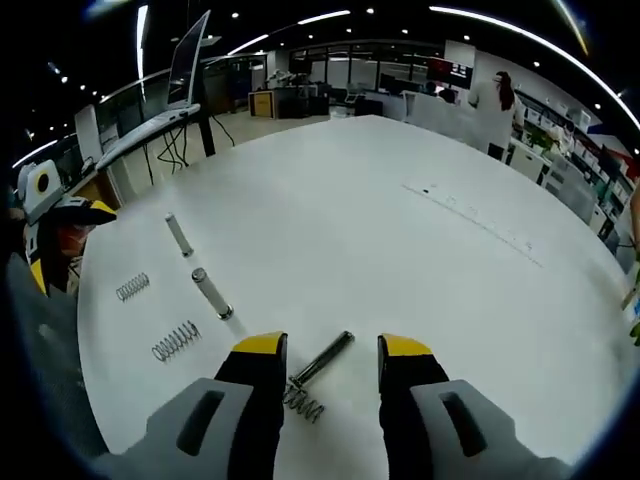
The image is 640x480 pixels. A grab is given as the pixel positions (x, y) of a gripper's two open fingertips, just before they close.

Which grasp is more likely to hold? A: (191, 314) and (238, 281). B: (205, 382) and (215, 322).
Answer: A

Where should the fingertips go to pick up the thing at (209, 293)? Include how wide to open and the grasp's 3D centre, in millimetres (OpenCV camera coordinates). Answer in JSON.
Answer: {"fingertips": [[197, 307], [228, 284]], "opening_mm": 34, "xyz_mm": [-95, 43, 152]}

